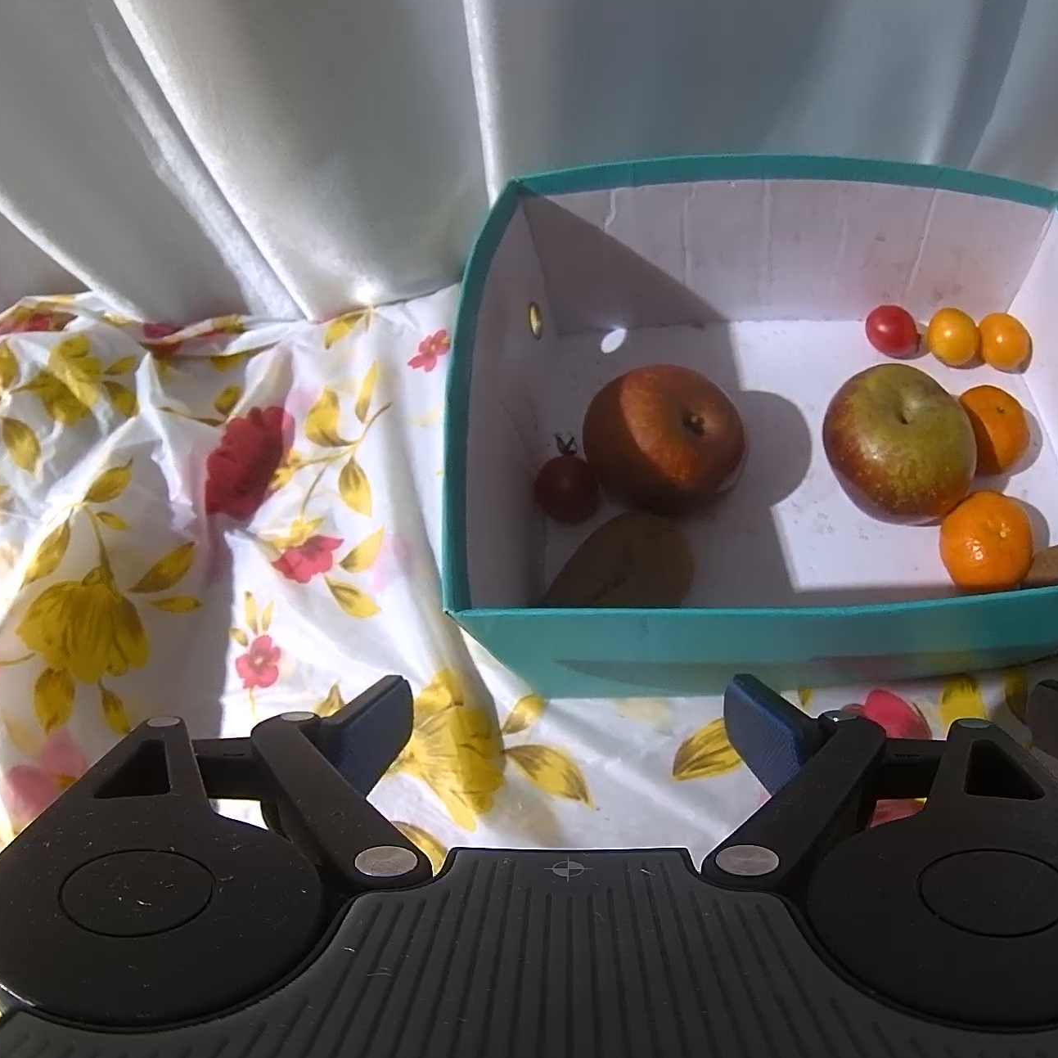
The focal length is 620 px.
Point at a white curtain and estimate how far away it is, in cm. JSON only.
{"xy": [277, 159], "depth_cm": 25.0}
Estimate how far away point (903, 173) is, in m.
0.216
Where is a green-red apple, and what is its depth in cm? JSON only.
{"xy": [899, 442], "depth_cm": 21.0}
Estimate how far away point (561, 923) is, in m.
0.049
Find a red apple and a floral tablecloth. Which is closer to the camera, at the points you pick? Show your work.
Red apple: at (664, 438), depth ~ 22.9 cm
Floral tablecloth: at (114, 528), depth ~ 26.7 cm
Comparison: 22.9 < 26.7
Closer: red apple
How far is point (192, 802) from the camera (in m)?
0.063
